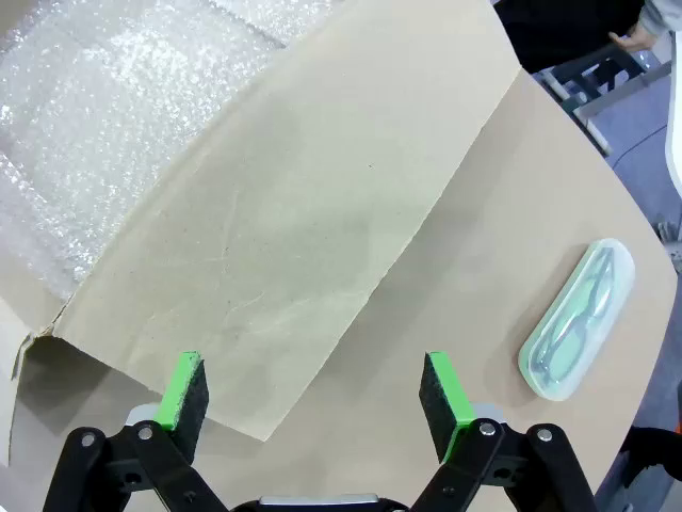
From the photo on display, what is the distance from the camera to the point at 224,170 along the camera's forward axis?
14.9cm

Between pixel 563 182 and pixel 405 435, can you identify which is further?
pixel 563 182

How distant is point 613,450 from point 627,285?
18.7 centimetres

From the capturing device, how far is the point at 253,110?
0.497 ft

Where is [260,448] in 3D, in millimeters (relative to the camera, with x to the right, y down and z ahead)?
(-53, 121, 231)

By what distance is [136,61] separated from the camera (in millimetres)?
226

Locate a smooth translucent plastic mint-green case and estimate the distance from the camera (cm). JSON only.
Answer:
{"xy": [578, 321], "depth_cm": 27.7}

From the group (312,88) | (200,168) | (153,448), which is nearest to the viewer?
(153,448)

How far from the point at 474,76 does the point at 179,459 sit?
27.1cm

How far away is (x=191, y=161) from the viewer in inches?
5.58

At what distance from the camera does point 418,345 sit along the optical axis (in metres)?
0.26

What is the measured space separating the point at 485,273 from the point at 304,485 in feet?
0.67

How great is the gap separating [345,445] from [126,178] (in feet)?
0.76

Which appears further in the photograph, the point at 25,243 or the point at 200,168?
the point at 25,243

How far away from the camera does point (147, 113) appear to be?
22.6 cm

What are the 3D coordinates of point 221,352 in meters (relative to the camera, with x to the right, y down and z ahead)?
(-0.056, 0.041, 0.169)

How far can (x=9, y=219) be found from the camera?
194mm

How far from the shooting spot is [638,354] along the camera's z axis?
1.086 feet
